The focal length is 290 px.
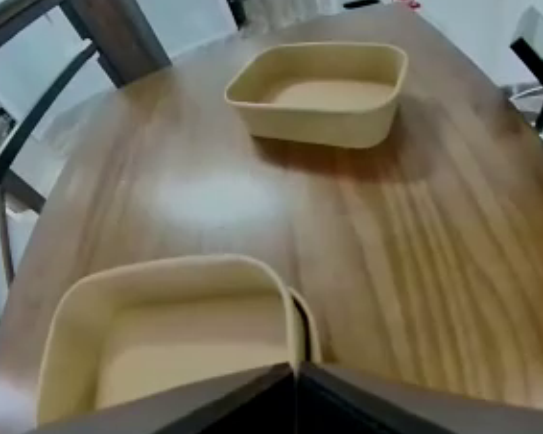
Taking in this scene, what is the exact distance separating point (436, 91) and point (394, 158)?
0.107m

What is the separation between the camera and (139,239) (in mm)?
270

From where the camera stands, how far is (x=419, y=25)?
0.338 m

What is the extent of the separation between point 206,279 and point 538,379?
0.206 metres

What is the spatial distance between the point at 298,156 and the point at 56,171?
123.52 inches

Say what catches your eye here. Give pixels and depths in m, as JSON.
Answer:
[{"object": "table", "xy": [321, 91], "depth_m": 0.300}]

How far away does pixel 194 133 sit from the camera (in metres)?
0.341

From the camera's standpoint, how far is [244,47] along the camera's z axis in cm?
45.5

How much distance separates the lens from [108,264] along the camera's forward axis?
0.873 feet

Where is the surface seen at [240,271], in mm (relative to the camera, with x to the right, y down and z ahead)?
(-18, 31, 164)

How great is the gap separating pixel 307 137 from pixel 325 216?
0.268ft

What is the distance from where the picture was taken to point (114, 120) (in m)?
0.456

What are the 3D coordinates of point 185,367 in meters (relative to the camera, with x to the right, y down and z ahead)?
(-0.056, 0.096, 0.169)

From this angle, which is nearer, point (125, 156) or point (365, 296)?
point (365, 296)

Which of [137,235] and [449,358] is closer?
[449,358]

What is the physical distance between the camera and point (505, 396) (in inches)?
4.54

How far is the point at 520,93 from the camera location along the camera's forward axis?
0.994m

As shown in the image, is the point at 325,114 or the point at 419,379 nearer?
the point at 419,379
